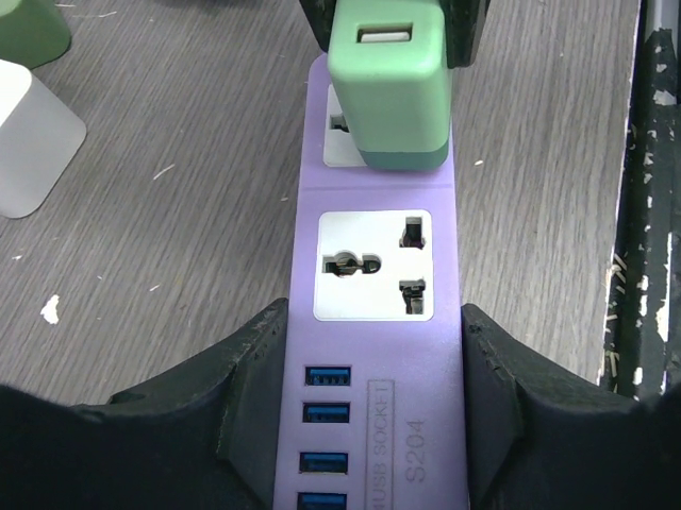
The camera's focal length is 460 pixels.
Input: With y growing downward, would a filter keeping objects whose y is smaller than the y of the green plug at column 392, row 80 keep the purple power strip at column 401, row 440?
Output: No.
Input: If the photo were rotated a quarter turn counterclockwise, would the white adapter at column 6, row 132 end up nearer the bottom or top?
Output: Bottom.
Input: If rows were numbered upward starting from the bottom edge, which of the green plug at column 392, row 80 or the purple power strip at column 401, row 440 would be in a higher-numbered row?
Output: The green plug.
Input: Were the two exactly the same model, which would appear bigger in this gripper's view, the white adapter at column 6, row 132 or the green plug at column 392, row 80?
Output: The green plug.
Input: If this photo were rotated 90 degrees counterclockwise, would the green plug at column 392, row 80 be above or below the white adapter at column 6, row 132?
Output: Above.
